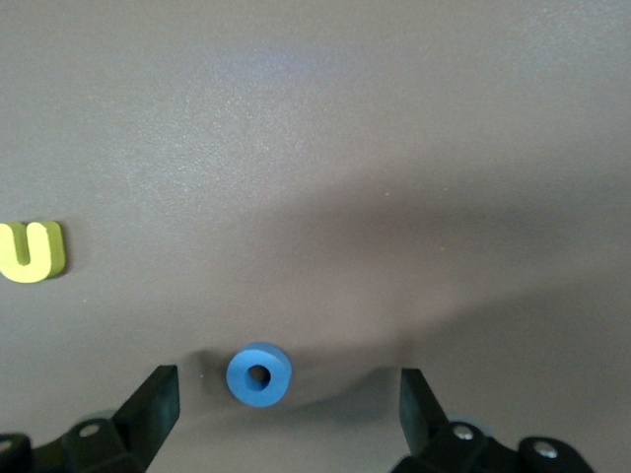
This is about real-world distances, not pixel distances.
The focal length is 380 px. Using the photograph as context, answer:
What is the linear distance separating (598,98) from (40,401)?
0.846 feet

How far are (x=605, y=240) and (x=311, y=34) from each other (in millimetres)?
134

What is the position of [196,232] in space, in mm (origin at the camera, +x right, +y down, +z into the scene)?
(-49, -2, 153)

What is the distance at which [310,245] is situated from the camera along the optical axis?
15.0 centimetres

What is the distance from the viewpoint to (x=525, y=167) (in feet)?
0.46

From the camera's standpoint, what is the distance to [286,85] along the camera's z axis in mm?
142

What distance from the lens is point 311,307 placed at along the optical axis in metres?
0.15

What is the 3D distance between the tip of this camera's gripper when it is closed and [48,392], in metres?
0.11

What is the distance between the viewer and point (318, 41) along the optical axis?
139 mm

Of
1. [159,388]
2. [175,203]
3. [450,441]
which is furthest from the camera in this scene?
[175,203]

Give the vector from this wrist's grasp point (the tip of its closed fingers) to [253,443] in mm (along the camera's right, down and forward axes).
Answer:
(-17, 30, 1)

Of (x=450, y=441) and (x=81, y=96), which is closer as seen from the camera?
(x=450, y=441)

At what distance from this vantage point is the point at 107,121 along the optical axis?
0.15 meters

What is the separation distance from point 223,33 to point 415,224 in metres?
0.10

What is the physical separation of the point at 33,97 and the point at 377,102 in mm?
135

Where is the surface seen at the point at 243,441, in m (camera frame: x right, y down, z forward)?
(-0.033, 0.089, 0.165)

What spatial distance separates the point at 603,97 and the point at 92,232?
7.95 inches

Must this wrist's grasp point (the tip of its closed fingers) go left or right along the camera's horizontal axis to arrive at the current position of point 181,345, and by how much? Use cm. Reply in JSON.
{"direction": "left", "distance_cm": 4.7}

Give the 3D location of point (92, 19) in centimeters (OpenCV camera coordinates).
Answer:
(-8.6, -8.3, 14.4)

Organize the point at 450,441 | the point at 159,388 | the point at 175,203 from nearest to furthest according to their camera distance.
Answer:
1. the point at 450,441
2. the point at 159,388
3. the point at 175,203

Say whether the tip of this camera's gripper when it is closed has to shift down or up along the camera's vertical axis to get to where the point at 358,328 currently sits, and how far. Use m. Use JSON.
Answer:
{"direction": "up", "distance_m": 0.023}

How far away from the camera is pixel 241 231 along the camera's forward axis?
0.15 m

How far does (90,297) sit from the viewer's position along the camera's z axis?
16.0cm

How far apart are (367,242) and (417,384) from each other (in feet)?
0.18

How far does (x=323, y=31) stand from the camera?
138mm

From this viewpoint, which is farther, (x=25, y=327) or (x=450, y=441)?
(x=25, y=327)

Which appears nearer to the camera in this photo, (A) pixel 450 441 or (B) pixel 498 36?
(A) pixel 450 441
